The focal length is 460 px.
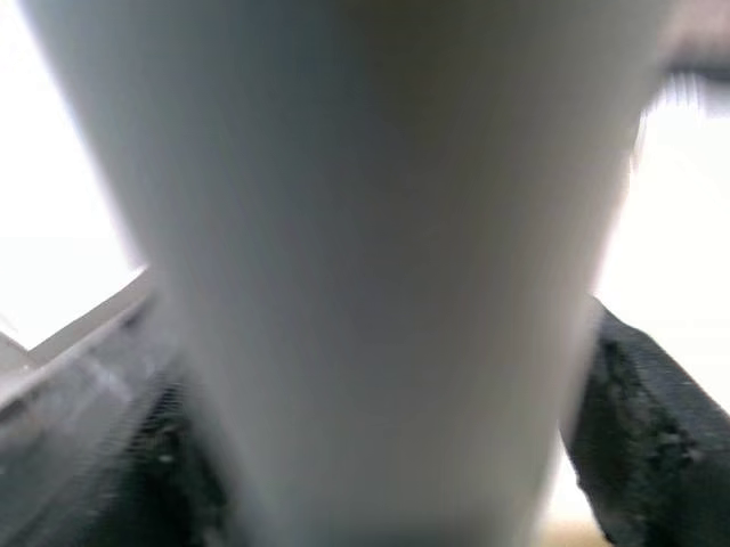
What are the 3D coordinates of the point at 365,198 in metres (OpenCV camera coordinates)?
(0.001, -0.007, 0.046)

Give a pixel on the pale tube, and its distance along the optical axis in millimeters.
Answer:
(342,286), 50 millimeters

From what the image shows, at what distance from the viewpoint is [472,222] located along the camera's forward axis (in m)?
0.047

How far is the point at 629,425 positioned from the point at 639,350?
0.034 ft

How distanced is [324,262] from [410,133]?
16mm

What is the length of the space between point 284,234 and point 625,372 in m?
0.048

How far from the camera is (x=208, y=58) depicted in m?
0.042

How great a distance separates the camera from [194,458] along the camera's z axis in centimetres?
6.2

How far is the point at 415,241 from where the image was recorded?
4.7 centimetres

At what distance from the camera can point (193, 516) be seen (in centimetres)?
6.4

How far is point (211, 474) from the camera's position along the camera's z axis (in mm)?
66

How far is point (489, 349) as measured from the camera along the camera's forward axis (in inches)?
2.15

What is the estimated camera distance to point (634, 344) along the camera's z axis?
63 mm

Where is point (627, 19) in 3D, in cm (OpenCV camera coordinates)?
(2.5, -2.3, 4.2)
